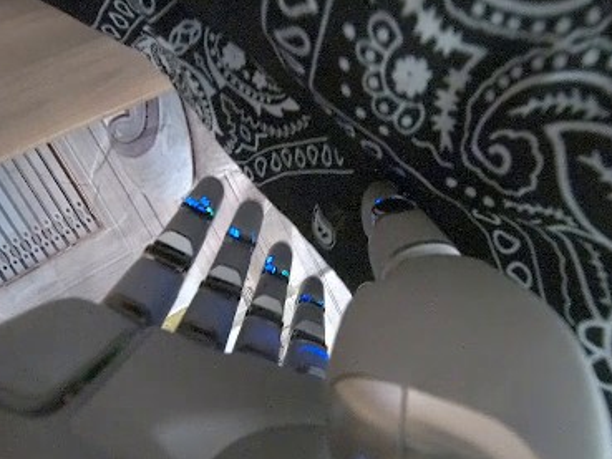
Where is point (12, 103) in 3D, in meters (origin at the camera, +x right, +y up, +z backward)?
(-0.225, 0.088, -0.288)

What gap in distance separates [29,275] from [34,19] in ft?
0.963

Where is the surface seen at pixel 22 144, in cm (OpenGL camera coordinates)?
(-27.3, 7.4, -35.9)

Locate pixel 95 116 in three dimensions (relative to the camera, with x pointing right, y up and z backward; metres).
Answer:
(-0.212, 0.103, -0.379)

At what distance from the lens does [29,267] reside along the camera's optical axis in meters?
0.409

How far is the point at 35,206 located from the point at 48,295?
9.4 cm

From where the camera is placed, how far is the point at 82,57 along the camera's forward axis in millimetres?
277

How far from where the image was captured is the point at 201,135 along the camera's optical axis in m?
0.439

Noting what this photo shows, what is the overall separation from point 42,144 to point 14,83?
0.135 meters

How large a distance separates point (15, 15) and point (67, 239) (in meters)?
0.261

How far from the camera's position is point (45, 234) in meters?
0.410

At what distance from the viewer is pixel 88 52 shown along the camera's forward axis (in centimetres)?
27.5

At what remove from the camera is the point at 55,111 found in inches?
13.03

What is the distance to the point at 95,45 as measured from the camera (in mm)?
272

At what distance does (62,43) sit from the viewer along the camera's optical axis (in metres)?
0.252

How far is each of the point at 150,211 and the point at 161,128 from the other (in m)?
0.088

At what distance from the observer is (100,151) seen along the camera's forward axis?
1.368ft
